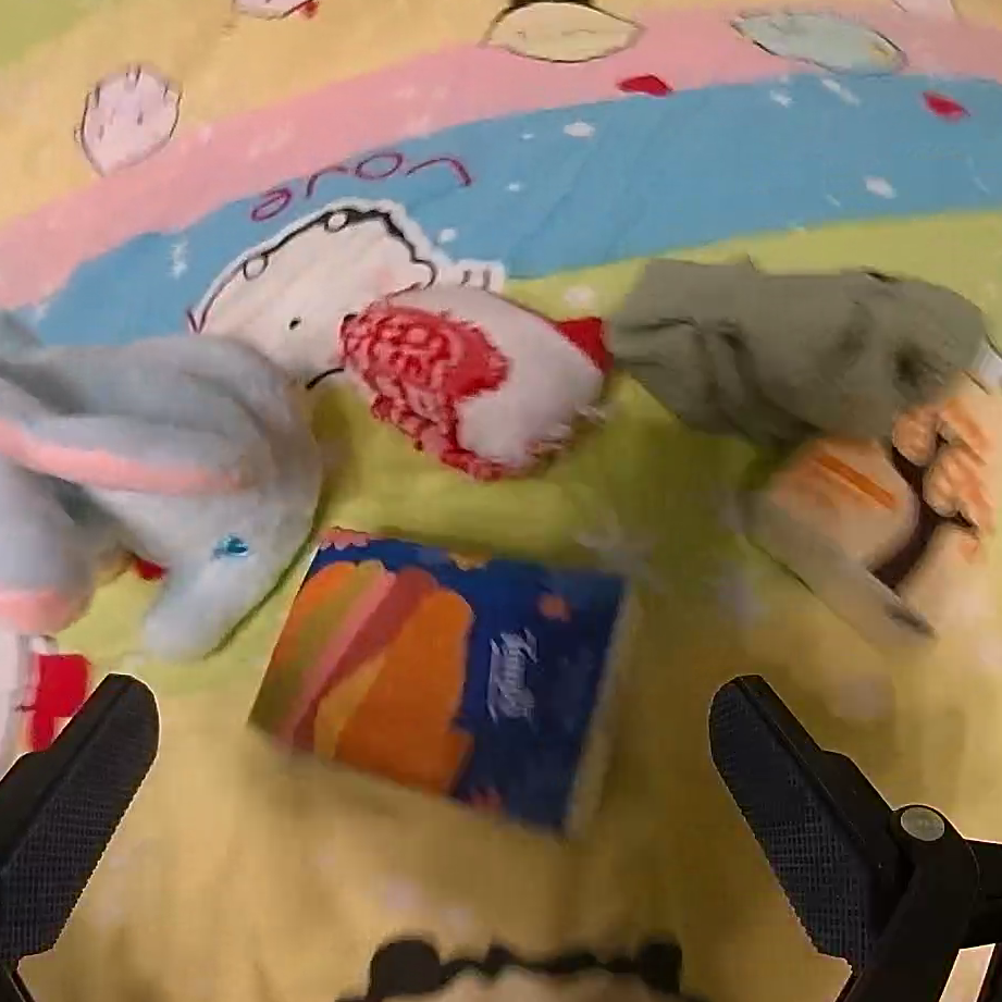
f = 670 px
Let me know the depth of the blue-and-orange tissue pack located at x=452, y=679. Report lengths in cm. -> 12.6 centimetres or so.
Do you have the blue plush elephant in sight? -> yes
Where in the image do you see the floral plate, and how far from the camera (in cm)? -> This photo doesn't show any floral plate.
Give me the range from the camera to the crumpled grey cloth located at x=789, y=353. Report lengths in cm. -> About 11.3 centimetres from the camera.
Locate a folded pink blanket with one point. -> I don't see the folded pink blanket anywhere in the frame.
